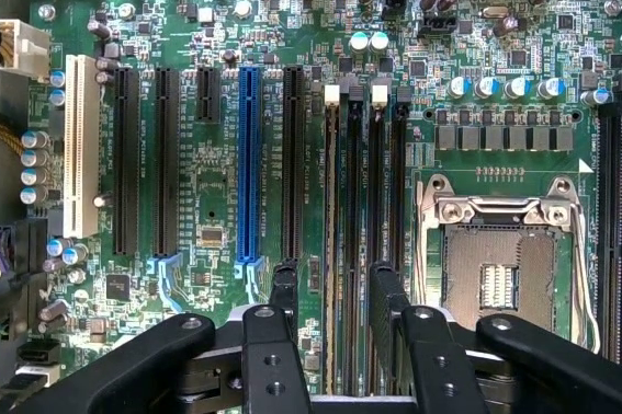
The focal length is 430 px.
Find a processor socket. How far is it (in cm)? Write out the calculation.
Location: (502, 266)
Edge pixels: (413, 258), (586, 261)
Span in pixels = sqrt((586 - 413)^2 + (261 - 258)^2) = 173 px
Real span ≈ 7.6 cm
Distance from the camera = focal length * real span / span in pixels = 430 * 7.6 / 173 = 18.9 cm
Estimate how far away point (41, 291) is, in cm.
21.1
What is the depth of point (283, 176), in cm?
20.2
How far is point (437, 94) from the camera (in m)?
0.201
